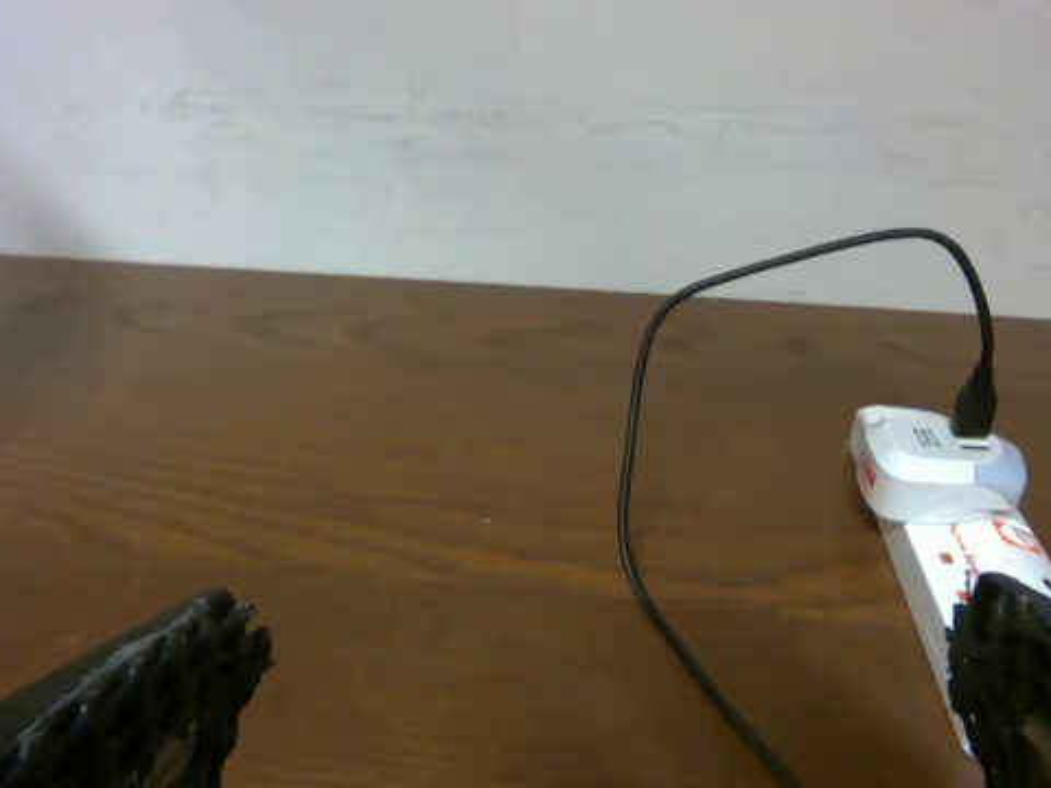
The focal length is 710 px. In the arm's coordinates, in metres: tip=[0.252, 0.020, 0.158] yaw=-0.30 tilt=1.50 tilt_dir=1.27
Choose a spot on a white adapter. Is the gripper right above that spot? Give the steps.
White adapter: at (942, 482)
Where the gripper would land: below the image
Gap right in the image ~ 0.162 m
Gap up in the image ~ 0.202 m
Image right, in the arm's axes = (cos(yaw), sin(yaw)) = (cos(-0.30), sin(-0.30)) = (0.955, -0.296)
Image up, in the arm's axes = (-sin(yaw), cos(yaw)) = (0.296, 0.955)
Move = gap right * image right + gap up * image up = 0.162 * (0.955, -0.296) + 0.202 * (0.296, 0.955) = (0.215, 0.145) m
Target = tip + move = (0.252, 0.020) + (0.215, 0.145) = (0.467, 0.165) m
Distance to move = sqrt(0.215**2 + 0.145**2) = 0.259 m
Lined up (within 0.02 m)? 0.259 >= 0.02, so no
